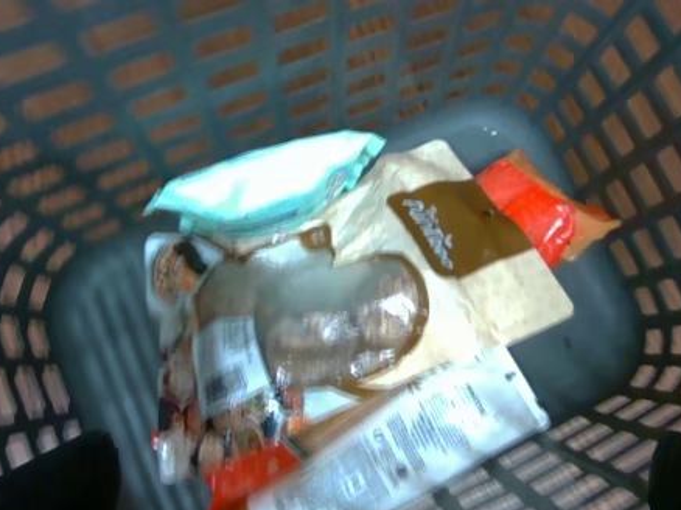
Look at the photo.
### Tell me the along-axis distance from the gripper's tips to the teal packet at [247, 196]. Measure in m. Format: JSON
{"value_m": 0.198}

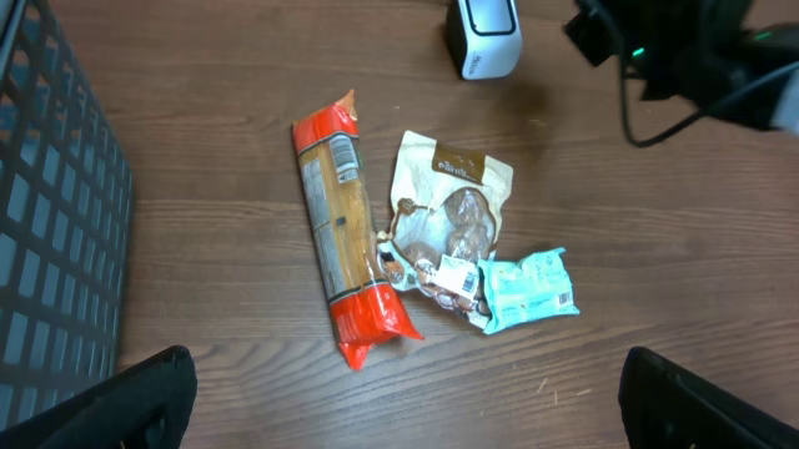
### Tell me the along-axis distance from the gripper's tips to the grey plastic basket at [65, 170]. Measure in m. Format: JSON
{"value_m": 0.185}

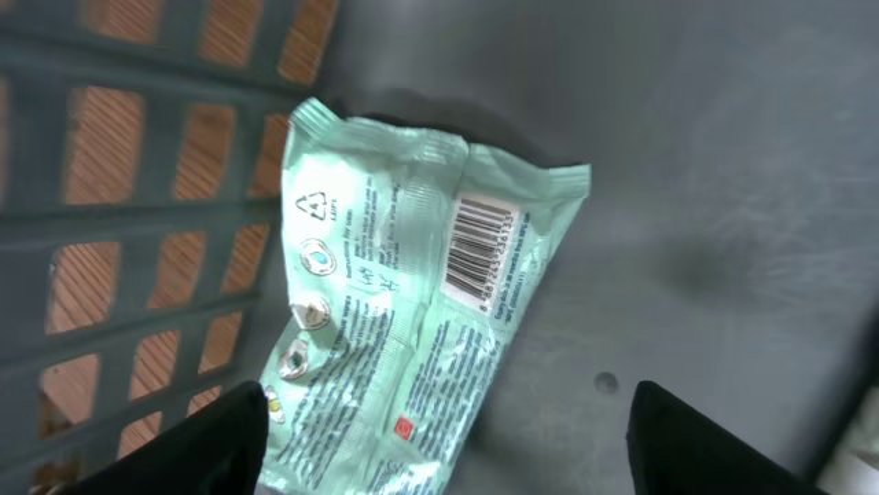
### Tell me the along-axis distance from the gripper's tips to the teal packet at [429, 220]. Measure in m. Format: JSON
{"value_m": 0.043}

